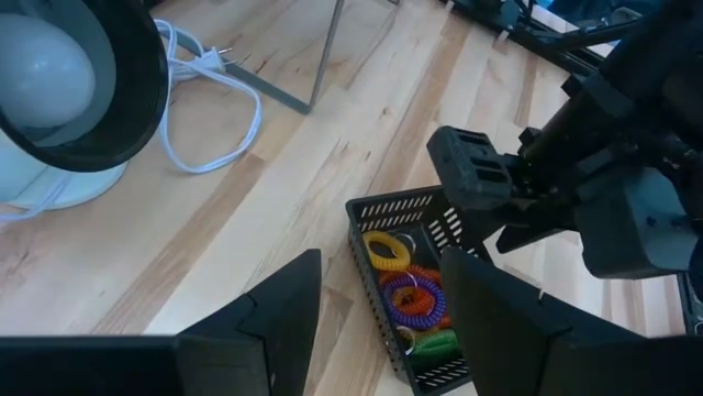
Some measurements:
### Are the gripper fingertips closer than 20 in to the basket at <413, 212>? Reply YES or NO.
YES

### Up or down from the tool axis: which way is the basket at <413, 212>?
down

